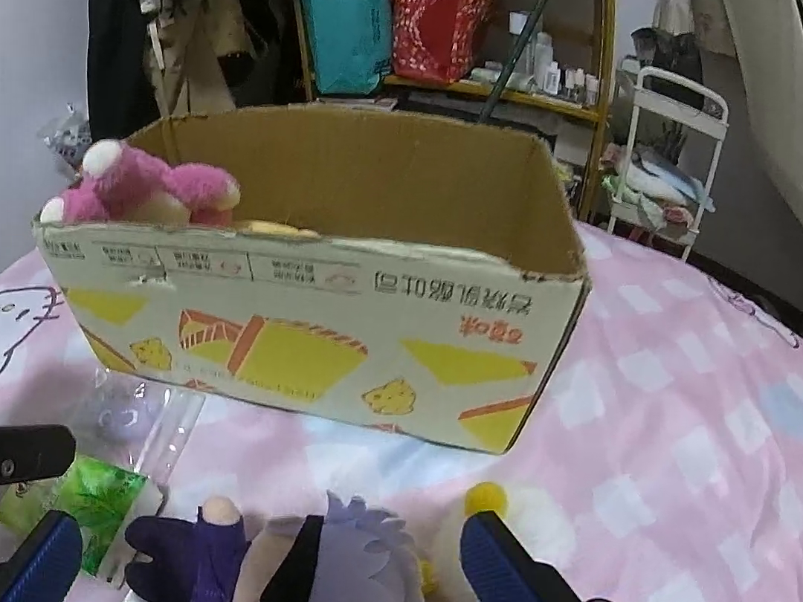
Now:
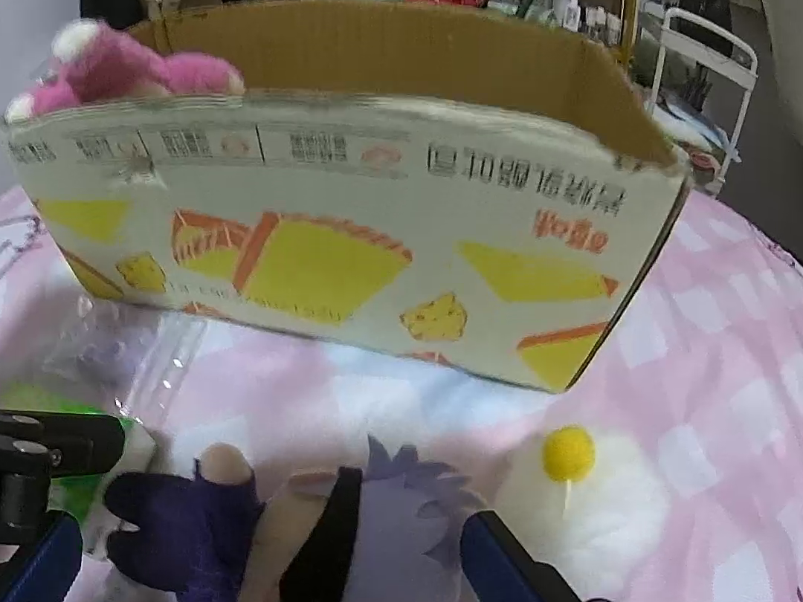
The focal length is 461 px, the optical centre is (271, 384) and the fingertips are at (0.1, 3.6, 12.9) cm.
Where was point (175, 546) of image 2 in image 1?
[181, 574]
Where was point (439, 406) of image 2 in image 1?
[395, 467]
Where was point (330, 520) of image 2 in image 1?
[297, 552]
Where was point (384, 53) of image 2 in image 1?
[358, 157]
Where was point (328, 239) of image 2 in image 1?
[302, 338]
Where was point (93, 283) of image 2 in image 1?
[109, 358]
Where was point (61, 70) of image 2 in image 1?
[88, 180]
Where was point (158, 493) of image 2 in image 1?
[167, 532]
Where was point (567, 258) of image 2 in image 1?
[491, 349]
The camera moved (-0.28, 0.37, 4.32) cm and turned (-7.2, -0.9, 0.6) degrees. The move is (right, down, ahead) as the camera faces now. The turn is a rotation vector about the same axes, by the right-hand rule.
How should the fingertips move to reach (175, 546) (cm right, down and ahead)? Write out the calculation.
Match in image 1: (181, 574)
Lens distortion: too large to triangulate
Depth by eye ≈ 11.9 cm
Right of the camera ≈ -2.6 cm
Down from the camera ≈ 4.5 cm
From the fingertips = (right, down, depth) - fingertips = (-2.6, 4.5, 11.9) - (0.1, 3.6, 12.9) = (-2.7, 0.9, -1.0) cm
Between the fingers? maybe
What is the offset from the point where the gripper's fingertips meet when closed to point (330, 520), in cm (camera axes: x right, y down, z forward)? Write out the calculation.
Match in image 1: (297, 552)
Lens distortion: too large to triangulate
Depth by eye ≈ 11.0 cm
Right of the camera ≈ 1.5 cm
Down from the camera ≈ 3.4 cm
From the fingertips = (right, down, depth) - fingertips = (1.5, 3.4, 11.0) - (0.1, 3.6, 12.9) = (1.4, -0.2, -1.9) cm
Between the fingers? yes
